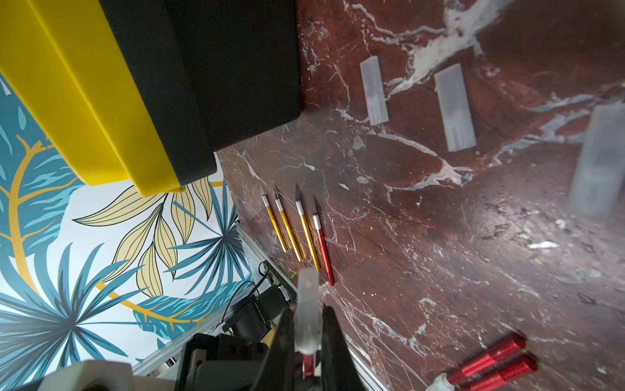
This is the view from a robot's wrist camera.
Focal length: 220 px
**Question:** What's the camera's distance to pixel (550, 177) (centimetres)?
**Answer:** around 10.3 cm

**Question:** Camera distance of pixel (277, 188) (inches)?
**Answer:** around 14.1 in

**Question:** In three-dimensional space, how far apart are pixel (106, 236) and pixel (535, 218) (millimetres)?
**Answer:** around 760 mm

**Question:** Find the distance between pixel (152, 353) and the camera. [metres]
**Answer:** around 0.712 m

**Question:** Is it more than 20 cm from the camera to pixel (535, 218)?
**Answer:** nope

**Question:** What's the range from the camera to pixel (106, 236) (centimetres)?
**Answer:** around 54.7 cm

